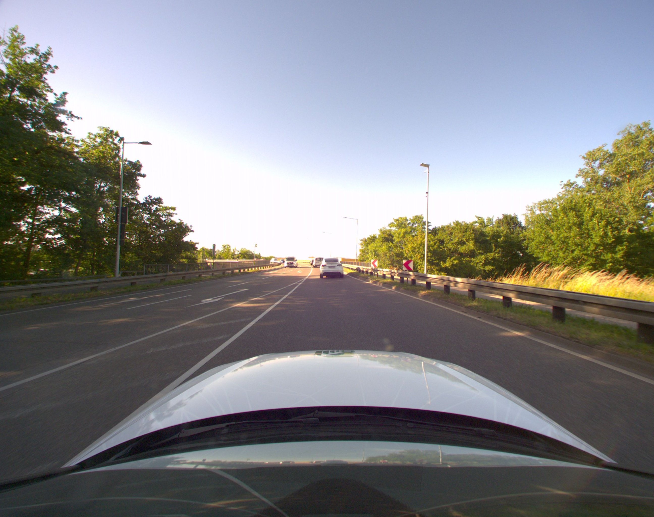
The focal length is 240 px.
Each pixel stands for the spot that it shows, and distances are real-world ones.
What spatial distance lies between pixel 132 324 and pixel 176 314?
3.55 ft

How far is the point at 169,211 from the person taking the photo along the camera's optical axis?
21.7 meters

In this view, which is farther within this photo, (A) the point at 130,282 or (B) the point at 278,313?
(A) the point at 130,282

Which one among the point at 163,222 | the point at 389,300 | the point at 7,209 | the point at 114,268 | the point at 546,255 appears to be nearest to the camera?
the point at 389,300

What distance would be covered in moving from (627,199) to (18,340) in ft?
192

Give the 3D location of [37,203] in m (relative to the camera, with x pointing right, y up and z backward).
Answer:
(-16.00, 2.86, -13.32)

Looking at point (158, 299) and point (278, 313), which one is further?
point (158, 299)

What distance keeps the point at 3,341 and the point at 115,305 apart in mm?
4119

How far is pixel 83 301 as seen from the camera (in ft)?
32.6

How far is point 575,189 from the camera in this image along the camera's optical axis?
1728 inches

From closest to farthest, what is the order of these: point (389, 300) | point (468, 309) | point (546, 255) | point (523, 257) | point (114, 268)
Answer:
point (468, 309) → point (389, 300) → point (114, 268) → point (546, 255) → point (523, 257)

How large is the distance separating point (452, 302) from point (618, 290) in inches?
257

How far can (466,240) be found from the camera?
34.9 m

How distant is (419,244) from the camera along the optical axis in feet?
90.4

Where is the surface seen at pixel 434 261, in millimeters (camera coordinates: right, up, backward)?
(11497, -494, -27219)

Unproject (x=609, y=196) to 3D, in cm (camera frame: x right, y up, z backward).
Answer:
(4289, 926, -3777)

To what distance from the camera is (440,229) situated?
38025mm

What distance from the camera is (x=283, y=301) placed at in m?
9.00

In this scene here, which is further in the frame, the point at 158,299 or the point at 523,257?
the point at 523,257

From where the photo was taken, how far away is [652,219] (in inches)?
1245

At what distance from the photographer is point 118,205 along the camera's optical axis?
580 inches

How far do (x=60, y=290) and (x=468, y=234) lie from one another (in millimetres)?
39498

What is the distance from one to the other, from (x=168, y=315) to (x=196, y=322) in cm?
149
